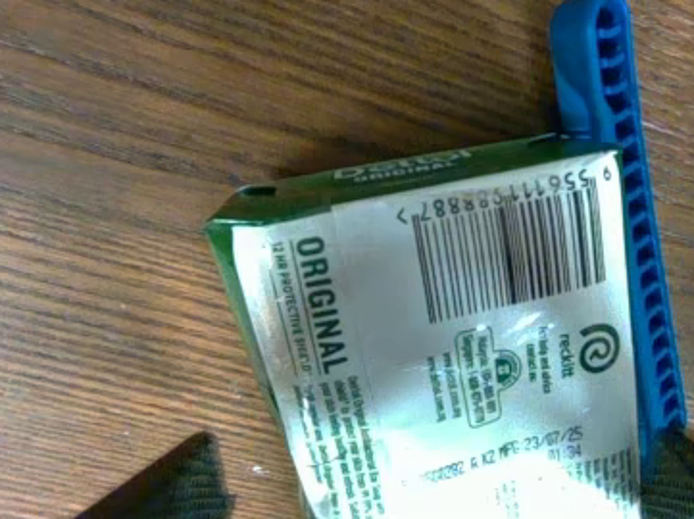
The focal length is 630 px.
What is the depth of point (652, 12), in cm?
10.8
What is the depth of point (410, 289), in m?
0.077
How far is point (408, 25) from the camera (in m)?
0.100
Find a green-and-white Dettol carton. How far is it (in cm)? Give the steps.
Pixel: (423, 270)
Edge pixels: (263, 388), (631, 359)
Size in the image = √((631 − 263)² + (388 − 359)²) = 369 px
Physical size ≈ 4.9 cm
Depth = focal length × physical size / size in the image = 630 × 4.9 / 369 = 8.4 cm
